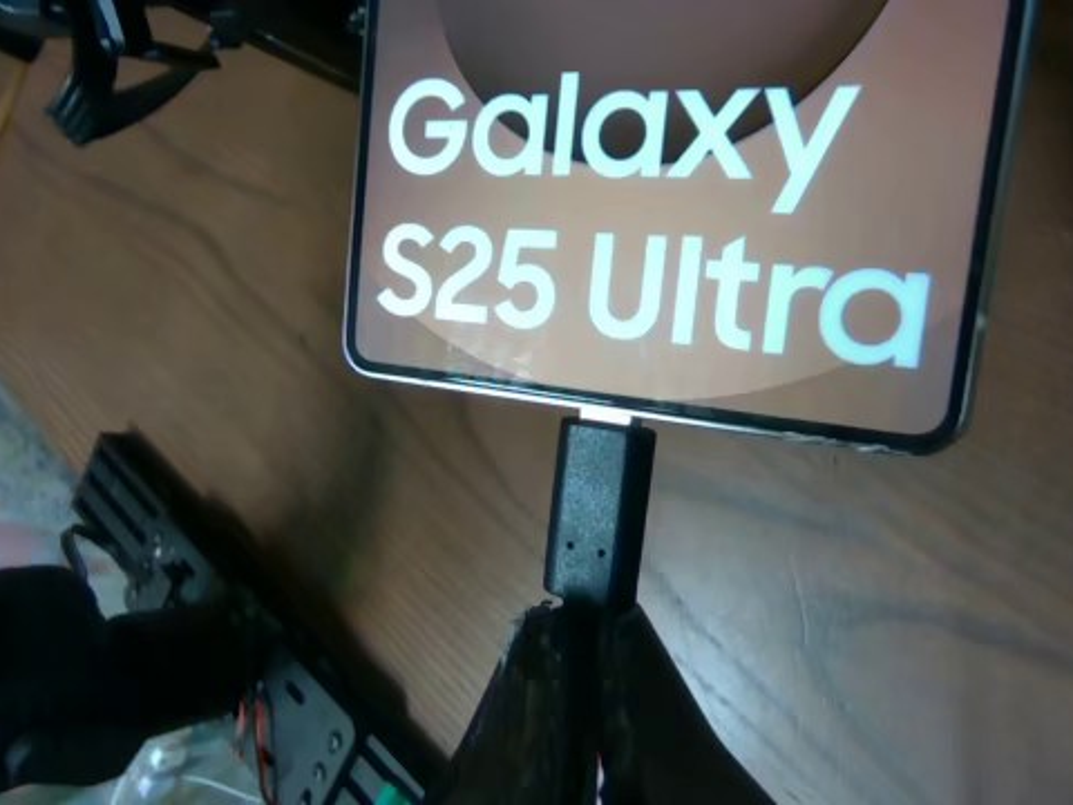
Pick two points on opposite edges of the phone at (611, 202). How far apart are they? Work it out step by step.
Real size ≈ 7.2 cm
Edges: (355, 185), (997, 228)
Apparent size = sqrt((997 - 355)^2 + (228 - 185)^2) = 643 px
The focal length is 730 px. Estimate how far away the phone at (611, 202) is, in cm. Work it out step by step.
Depth = focal length * real size / apparent size = 730 * 7.2 / 643 = 8.2 cm
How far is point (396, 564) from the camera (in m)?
0.39
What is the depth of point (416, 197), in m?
0.09
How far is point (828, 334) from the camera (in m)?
0.07
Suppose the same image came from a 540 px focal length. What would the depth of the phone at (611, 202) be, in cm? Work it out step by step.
Depth = focal length * real size / apparent size = 540 * 7.2 / 643 = 6.0 cm
